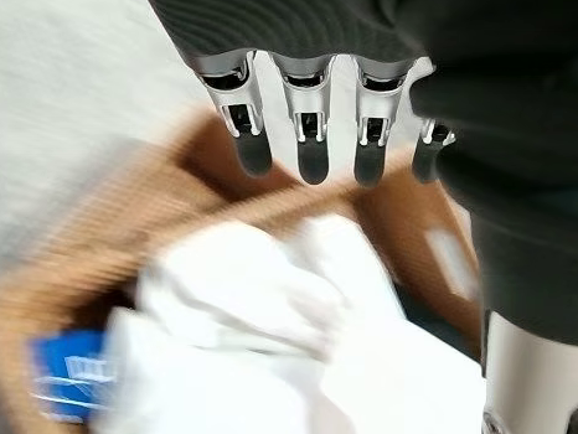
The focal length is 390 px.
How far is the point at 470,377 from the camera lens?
26.3cm

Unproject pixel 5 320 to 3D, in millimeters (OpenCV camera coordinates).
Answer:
(-140, 53, 206)

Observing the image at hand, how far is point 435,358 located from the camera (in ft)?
0.81

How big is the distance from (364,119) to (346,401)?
15.1 cm

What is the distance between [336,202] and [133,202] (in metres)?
0.21

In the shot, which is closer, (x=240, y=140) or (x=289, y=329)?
(x=240, y=140)

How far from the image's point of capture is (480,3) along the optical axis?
0.05m

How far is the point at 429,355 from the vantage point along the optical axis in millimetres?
242

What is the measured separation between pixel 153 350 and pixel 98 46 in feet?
1.40

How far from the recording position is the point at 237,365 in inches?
8.94

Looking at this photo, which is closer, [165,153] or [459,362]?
[459,362]

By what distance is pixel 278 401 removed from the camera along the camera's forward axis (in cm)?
21.9

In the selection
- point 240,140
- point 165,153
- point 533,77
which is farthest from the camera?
point 165,153

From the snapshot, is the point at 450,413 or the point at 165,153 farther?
the point at 165,153

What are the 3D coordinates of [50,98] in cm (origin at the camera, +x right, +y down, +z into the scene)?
(-25.6, -12.6, 47.0)

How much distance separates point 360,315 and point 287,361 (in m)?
0.05

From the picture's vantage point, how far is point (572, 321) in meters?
0.05

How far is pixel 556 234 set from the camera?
0.05 meters

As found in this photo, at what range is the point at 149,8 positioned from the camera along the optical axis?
56.8 centimetres

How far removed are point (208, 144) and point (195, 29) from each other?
1.192ft

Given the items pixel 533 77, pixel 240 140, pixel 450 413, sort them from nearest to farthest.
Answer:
pixel 533 77 → pixel 240 140 → pixel 450 413

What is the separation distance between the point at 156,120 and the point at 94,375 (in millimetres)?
359

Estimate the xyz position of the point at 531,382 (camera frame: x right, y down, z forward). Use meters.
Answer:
(0.044, 0.030, 0.063)
